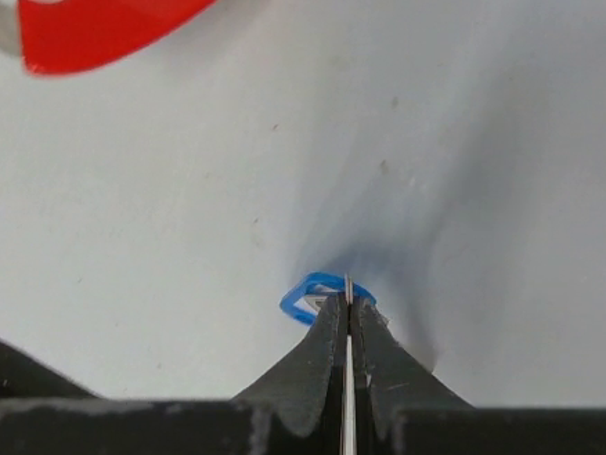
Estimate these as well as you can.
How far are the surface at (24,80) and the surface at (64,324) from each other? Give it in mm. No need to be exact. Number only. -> 99
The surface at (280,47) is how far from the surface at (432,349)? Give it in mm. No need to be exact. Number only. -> 113
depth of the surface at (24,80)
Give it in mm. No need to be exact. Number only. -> 222
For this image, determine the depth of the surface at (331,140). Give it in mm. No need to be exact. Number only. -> 180
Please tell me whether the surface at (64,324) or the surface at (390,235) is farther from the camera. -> surface at (64,324)
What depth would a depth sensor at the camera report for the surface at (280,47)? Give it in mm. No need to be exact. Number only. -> 182
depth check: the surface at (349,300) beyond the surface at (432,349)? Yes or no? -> no
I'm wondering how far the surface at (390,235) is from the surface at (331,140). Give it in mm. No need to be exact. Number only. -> 37
